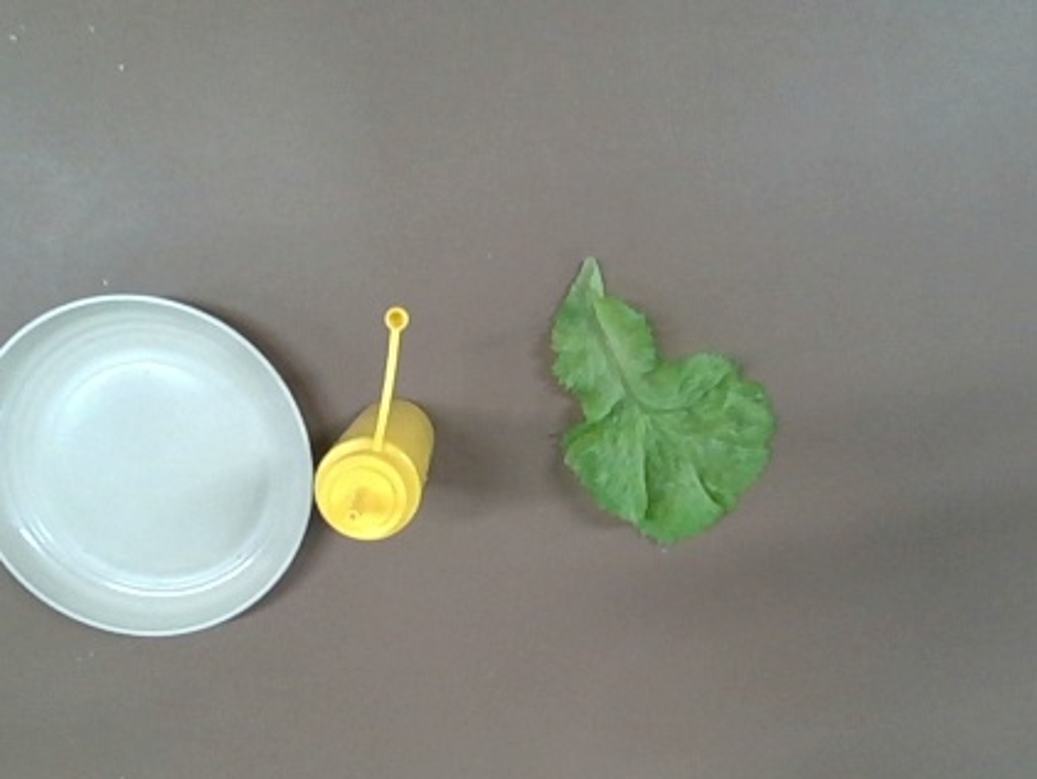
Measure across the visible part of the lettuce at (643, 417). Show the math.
True size ≈ 14.6 cm
Endpoints: (551, 350), (746, 492)
Size in pixels = √((746 - 551)² + (492 - 350)²) = 241 px
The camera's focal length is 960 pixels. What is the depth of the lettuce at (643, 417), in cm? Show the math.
Depth = focal length × true size / size in pixels = 960 × 14.6 / 241 = 58.2 cm
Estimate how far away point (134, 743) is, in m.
0.609
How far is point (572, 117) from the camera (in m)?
0.525
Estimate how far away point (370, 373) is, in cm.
55.6
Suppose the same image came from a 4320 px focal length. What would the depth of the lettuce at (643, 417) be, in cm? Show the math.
Depth = focal length × true size / size in pixels = 4320 × 14.6 / 241 = 261.7 cm
